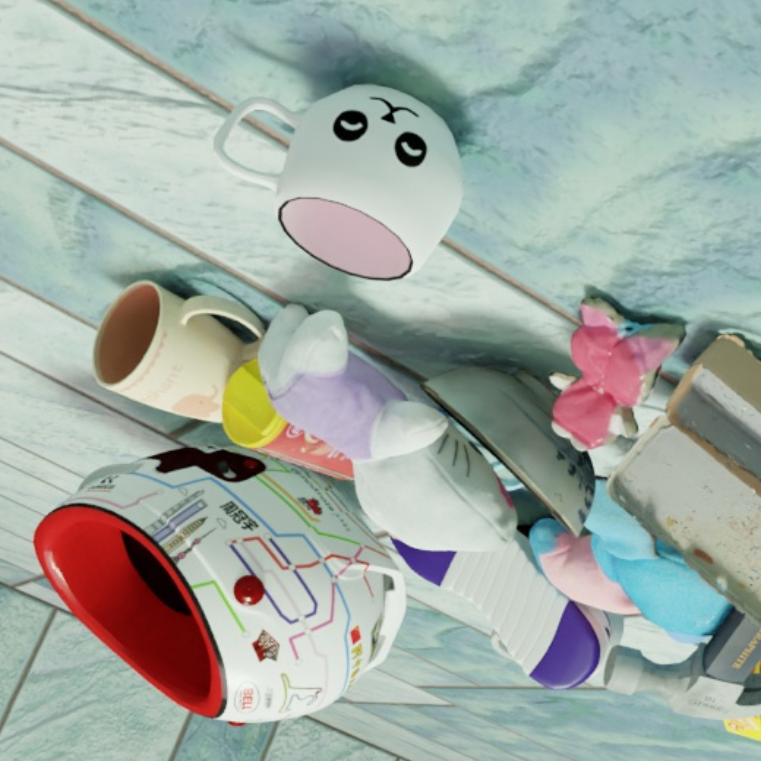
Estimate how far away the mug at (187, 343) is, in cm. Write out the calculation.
Endpoints: (106, 311), (253, 357)
Actual size ≈ 11.4 cm
Size in pixels = √((253 − 106)² + (357 − 311)²) = 154 px
Focal length ≈ 1340 px
Distance from the camera = focal length × actual size ÷ size in pixels = 1340 × 11.4 ÷ 154 = 99.2 cm
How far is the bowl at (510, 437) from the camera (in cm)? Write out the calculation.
Endpoints: (426, 380), (582, 534)
Actual size ≈ 14.6 cm
Size in pixels = √((582 − 426)² + (534 − 380)²) = 219 px
Distance from the camera = focal length × actual size ÷ size in pixels = 1340 × 14.6 ÷ 219 = 89.3 cm
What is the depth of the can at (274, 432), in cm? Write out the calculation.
Endpoints: (240, 366), (346, 480)
Actual size ≈ 11.7 cm
Size in pixels = √((346 − 240)² + (480 − 366)²) = 156 px
Distance from the camera = focal length × actual size ÷ size in pixels = 1340 × 11.7 ÷ 156 = 100.5 cm
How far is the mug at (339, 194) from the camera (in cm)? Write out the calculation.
Endpoints: (218, 159), (461, 161)
Actual size ≈ 12.0 cm
Size in pixels = √((461 − 218)² + (161 − 159)²) = 243 px
Distance from the camera = focal length × actual size ÷ size in pixels = 1340 × 12.0 ÷ 243 = 66.2 cm
